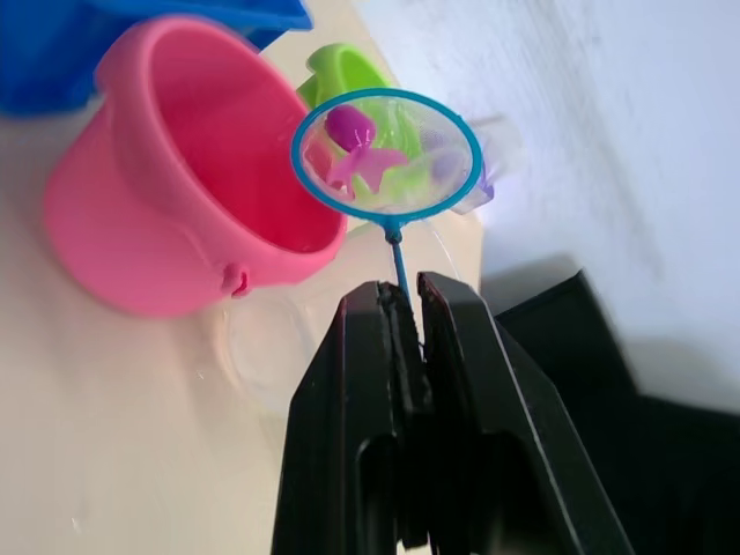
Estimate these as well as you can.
Checking: how far is the spot at (657, 289) from my camera right now? Tell me briefly.
0.874 m.
Estimate how far from the lens the pink fish seen at (354, 149) is. Tell me briefly.
Looks like 0.185 m.
depth check: the spot at (81, 35) vs the spot at (459, 93), which is farther
Tell me briefly.
The spot at (459, 93) sits farther back.
The spot at (339, 160) further away than the spot at (201, 342)?
no
Can you see whether the spot at (209, 347) or the spot at (471, 164) is farther from the camera? Tell me briefly.
The spot at (209, 347) lies farther out.
How far would I have to move to get from the pink fish seen at (354, 149) to the spot at (209, 347) in a straight line? Tell me briefly.
I get 0.140 m.
I want to know how far the spot at (81, 35) is from the spot at (471, 164). Tell me briefly.
Straight line: 0.165 m.
Not the pixel distance, the real one: how far is the spot at (459, 93) from the spot at (201, 342)? Tell me briefly.
Approximately 0.673 m.
